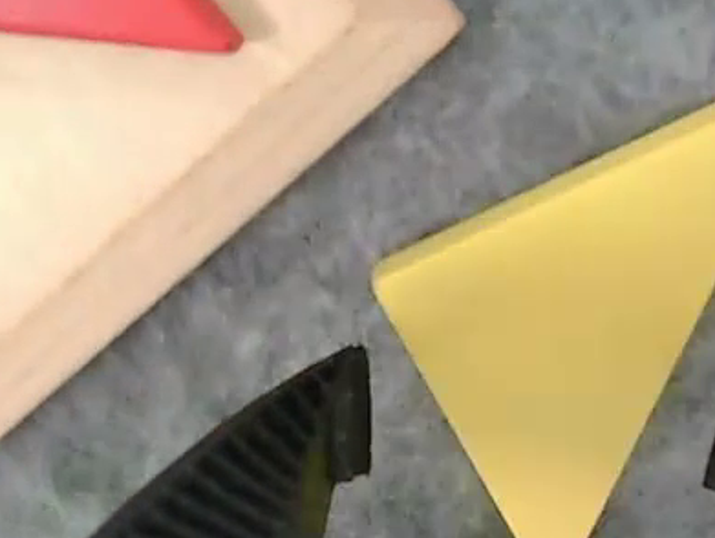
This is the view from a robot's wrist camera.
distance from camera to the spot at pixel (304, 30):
0.117 meters
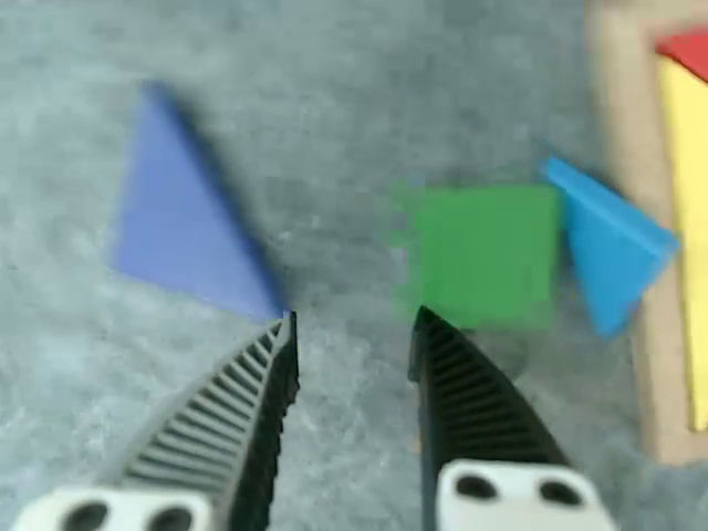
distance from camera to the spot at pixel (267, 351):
0.103 meters
